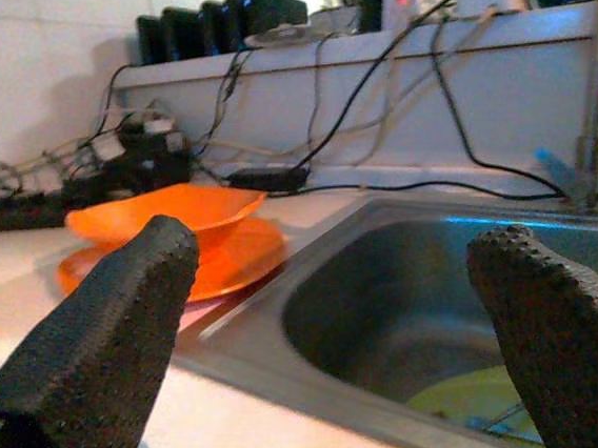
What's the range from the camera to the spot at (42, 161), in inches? 33.3 inches
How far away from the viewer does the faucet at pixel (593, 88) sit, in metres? 0.458 metres
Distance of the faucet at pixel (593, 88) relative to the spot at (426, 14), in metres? 0.227 metres
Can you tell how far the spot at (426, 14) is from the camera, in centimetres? 55.6 centimetres
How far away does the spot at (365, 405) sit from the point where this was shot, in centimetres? 23.7 centimetres
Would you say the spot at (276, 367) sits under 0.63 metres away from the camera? Yes
